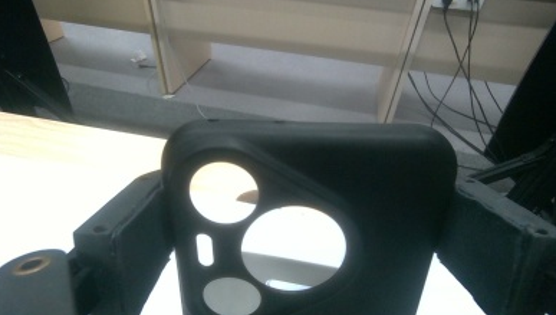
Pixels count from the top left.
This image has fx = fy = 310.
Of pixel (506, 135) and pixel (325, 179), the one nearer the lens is pixel (325, 179).
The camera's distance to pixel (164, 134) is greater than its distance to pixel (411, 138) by 1408 millimetres.
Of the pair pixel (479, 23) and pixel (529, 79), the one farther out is pixel (479, 23).
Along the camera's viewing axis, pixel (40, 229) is 269 millimetres out.
